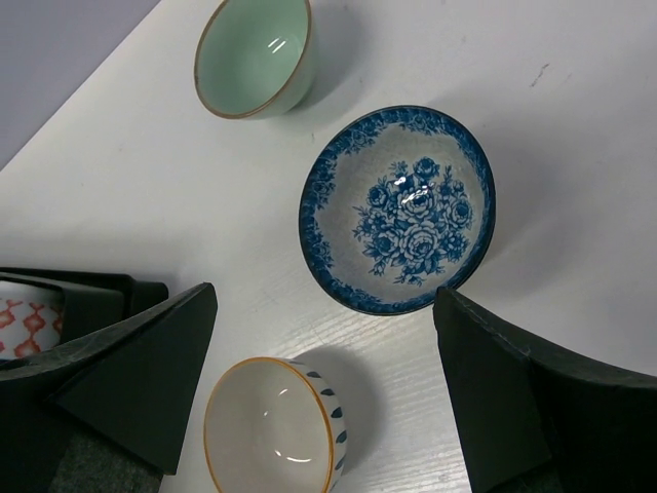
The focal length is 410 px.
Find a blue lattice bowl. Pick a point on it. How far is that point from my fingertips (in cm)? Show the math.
Where the fingertips would meet: at (322, 294), depth ≈ 14.9 cm
Blue lattice bowl: at (397, 210), depth ≈ 27.2 cm
Forward = object depth − fingertip depth = 27.2 − 14.9 = 12.3 cm
Right of the fingertips ≈ 4.6 cm
Down from the fingertips ≈ -4.2 cm
Total distance = √(forward² + right² + down²) = √(12.3² + 4.6² + (-4.2)²) = 13.8 cm
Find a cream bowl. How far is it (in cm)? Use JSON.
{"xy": [274, 433], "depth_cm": 33.5}
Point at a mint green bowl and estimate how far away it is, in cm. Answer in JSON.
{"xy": [257, 57], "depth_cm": 36.2}
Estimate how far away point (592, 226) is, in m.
0.247
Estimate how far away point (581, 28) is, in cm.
26.4
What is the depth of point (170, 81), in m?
0.462
